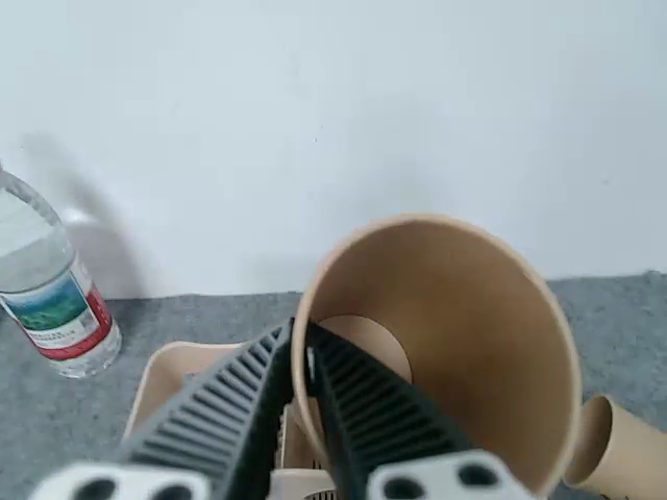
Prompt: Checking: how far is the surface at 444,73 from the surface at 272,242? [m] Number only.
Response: 0.209

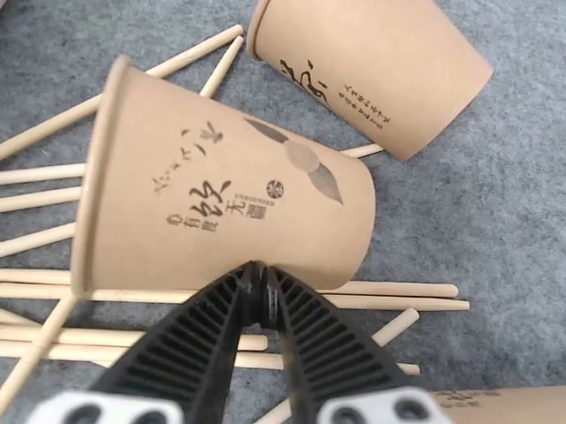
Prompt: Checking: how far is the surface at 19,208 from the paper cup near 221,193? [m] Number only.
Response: 0.106

